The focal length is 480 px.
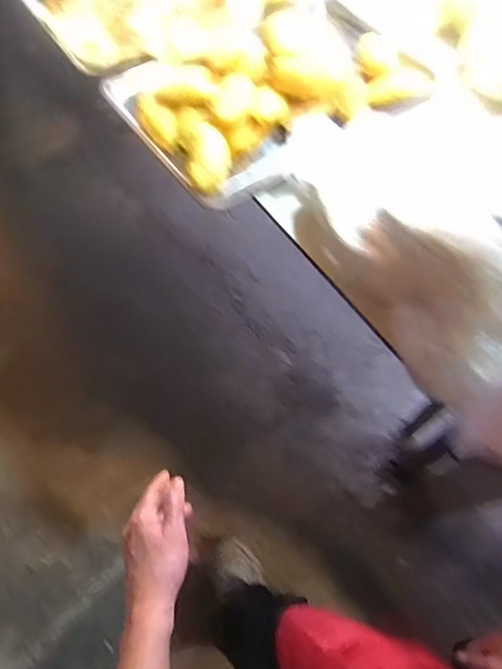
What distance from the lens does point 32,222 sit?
1681mm

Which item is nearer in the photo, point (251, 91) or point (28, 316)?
point (251, 91)

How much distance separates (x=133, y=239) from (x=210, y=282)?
0.324 meters

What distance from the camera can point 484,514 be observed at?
1.351 m

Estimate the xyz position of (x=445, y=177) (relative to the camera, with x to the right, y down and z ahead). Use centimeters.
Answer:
(38.4, -31.1, 94.4)

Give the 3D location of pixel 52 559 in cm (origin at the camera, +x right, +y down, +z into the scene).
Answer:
(-55.0, 62.5, 135.9)

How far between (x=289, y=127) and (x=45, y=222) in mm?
1141

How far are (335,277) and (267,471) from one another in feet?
2.974

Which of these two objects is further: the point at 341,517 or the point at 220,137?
the point at 341,517

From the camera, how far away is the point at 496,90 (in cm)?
99.3

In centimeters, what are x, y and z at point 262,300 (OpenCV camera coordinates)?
(3.9, -11.6, 167.3)

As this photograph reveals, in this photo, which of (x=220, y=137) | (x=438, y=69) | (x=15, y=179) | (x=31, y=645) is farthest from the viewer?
(x=15, y=179)

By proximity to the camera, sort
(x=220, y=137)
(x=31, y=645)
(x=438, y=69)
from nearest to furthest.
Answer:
(x=220, y=137) → (x=438, y=69) → (x=31, y=645)

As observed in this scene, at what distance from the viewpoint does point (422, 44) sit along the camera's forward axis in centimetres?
103.3

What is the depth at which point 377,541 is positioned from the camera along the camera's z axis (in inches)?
53.85

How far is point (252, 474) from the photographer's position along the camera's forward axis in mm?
1510

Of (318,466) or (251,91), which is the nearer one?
(251,91)

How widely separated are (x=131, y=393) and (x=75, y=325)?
31.4 centimetres

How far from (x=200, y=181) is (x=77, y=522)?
1075mm

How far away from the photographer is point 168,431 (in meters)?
1.587

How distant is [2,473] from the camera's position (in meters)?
1.456

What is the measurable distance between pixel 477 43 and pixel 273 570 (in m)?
1.399

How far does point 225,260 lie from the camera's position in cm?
174.0
